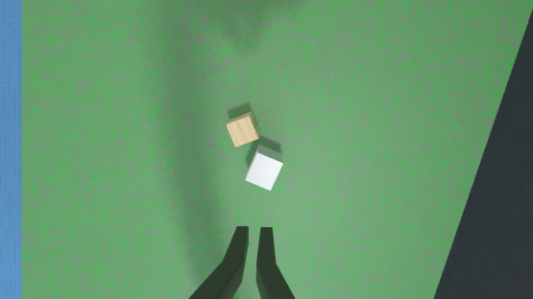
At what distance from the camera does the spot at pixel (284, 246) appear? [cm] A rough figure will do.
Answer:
38 cm
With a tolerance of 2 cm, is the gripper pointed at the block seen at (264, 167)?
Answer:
no
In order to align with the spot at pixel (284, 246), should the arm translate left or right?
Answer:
right
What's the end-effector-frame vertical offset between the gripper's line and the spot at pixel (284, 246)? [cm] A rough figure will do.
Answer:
down by 16 cm
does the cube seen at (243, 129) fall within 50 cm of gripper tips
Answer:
yes
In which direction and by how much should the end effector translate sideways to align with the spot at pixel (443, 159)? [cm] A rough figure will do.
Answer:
right by 21 cm
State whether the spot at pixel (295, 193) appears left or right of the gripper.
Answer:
right
